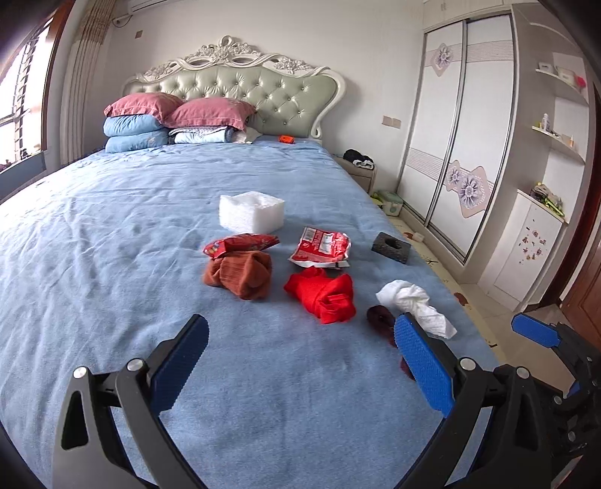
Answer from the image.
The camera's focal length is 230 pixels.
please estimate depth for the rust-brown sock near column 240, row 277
Approximately 237mm.
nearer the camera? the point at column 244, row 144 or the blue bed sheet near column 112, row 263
The blue bed sheet near column 112, row 263.
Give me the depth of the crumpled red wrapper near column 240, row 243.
Approximately 266mm.
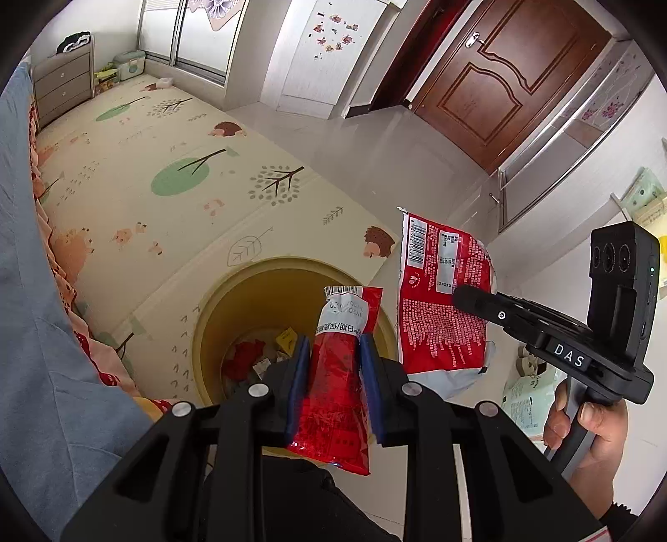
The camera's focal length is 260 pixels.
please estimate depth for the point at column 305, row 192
Approximately 823mm.
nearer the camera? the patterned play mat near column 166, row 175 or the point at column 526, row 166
The patterned play mat near column 166, row 175.
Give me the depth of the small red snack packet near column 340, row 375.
Approximately 108mm.
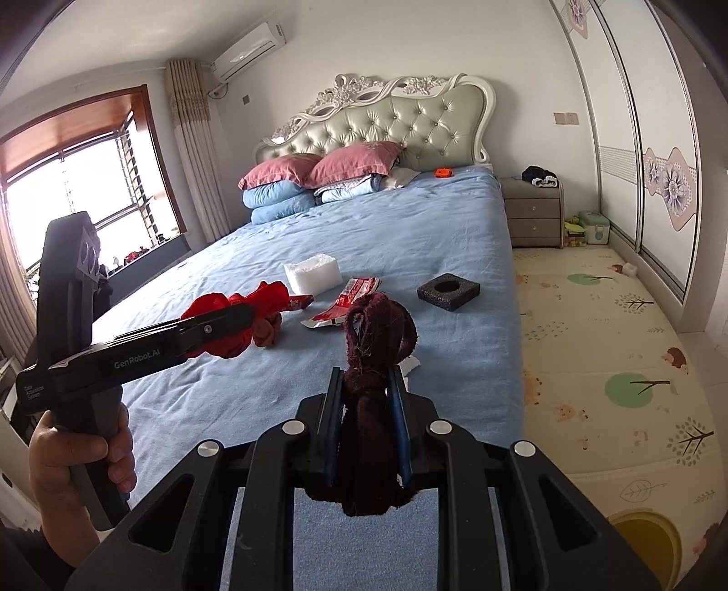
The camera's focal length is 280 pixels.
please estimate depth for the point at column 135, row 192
Approximately 2070mm.
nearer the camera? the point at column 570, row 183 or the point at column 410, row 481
The point at column 410, row 481.
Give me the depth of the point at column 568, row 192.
Approximately 1519mm.
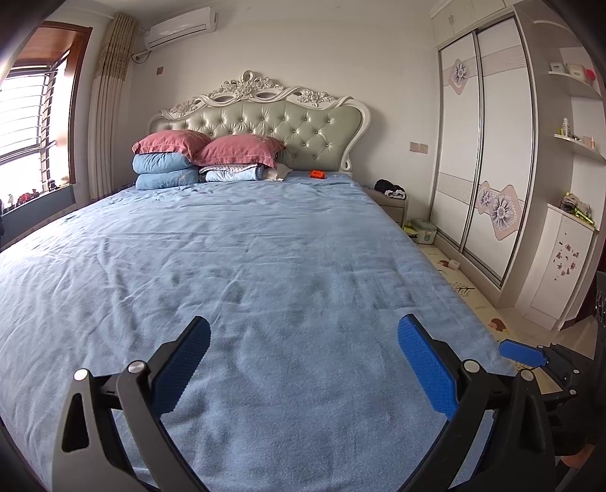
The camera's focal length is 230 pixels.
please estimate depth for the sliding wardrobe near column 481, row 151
Approximately 1233mm.
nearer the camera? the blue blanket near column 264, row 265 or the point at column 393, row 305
The point at column 393, row 305.
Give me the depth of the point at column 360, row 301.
Approximately 356mm.
